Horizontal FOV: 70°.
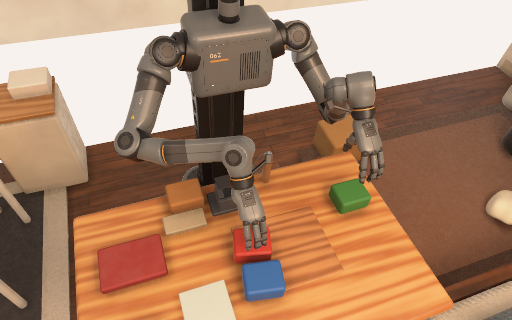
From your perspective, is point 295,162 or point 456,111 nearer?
point 295,162

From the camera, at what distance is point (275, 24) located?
1.172 m

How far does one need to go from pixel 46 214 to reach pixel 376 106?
237.9 centimetres

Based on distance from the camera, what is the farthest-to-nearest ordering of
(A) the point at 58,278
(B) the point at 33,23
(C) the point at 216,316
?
1. (B) the point at 33,23
2. (A) the point at 58,278
3. (C) the point at 216,316

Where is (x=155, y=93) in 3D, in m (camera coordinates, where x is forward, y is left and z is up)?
(1.077, 0.297, 0.197)

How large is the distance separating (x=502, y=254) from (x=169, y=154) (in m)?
1.995

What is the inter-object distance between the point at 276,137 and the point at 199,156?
5.241 ft

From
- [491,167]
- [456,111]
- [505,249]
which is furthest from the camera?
[456,111]

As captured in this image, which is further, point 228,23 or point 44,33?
point 44,33

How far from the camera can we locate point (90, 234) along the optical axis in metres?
1.105

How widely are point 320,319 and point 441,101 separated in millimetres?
2529

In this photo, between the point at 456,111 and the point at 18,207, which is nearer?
the point at 18,207

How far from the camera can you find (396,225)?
118.8 centimetres

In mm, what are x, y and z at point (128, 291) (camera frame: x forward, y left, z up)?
(1000, 350, -361)

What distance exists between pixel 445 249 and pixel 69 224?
2106 millimetres

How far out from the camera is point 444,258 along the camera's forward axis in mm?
2002

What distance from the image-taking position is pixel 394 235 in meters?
1.163

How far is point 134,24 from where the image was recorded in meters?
3.351

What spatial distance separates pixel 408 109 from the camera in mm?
2849

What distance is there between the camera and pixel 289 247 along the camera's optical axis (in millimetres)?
1111

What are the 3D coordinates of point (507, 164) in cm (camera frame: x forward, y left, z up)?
(249.2, -172.1, -3.1)

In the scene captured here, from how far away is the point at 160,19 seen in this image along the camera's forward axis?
3.398m

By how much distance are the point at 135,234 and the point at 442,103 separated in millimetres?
2686
